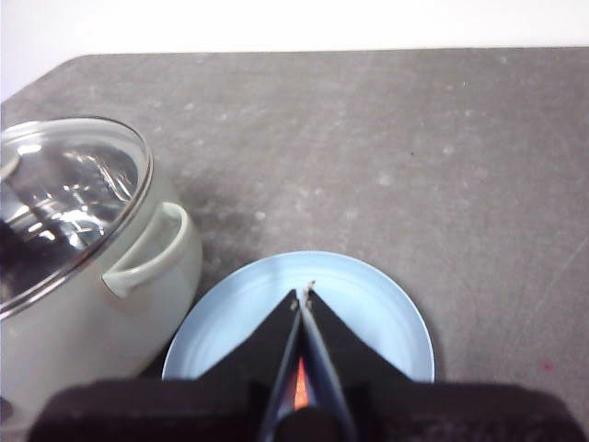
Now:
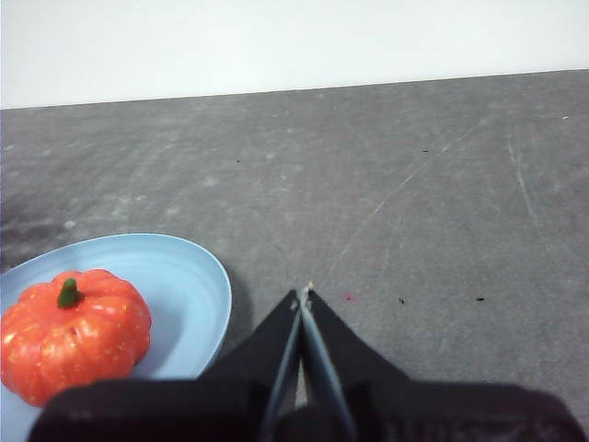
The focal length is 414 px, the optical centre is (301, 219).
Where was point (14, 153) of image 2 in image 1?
[195, 115]
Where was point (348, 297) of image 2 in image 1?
[546, 366]
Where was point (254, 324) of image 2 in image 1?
[446, 375]
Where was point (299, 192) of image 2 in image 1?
[484, 210]
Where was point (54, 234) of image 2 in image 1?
[249, 225]
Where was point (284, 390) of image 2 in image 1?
on the gripper
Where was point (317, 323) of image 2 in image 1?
on the gripper
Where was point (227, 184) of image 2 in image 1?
[404, 186]
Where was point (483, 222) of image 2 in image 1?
out of view
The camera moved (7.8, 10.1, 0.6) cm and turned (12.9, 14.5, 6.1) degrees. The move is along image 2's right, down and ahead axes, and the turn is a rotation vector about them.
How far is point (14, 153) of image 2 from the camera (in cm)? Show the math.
Same point in image 1: (195, 115)
Lens distortion: small
With the camera's turn undone = (195, 115) rotated by (-12.9, -14.5, -6.1) degrees = (71, 223)
Shift in y = 223 - 153 = 70 px
Pixels from centre = 223 - 219 = 4 px
Depth = (focal length * move down - pixels from centre * move ahead) / shift = (414 * 10.1 - 4 * 0.6) / 70 = (4181.4 - 2.4) / 70 = 4179 / 70 = 59.7 cm
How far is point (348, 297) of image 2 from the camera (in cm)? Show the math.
Same point in image 1: (546, 366)
Lens distortion: small
With the camera's turn undone = (546, 366) rotated by (-12.9, -14.5, -6.1) degrees = (455, 435)
Shift in y = 435 - 297 = 138 px
Pixels from centre = 435 - 219 = 216 px
Depth = (focal length * move down - pixels from centre * move ahead) / shift = (414 * 10.1 - 216 * 0.6) / 138 = (4181.4 - 129.6) / 138 = 4051.8 / 138 = 29.4 cm
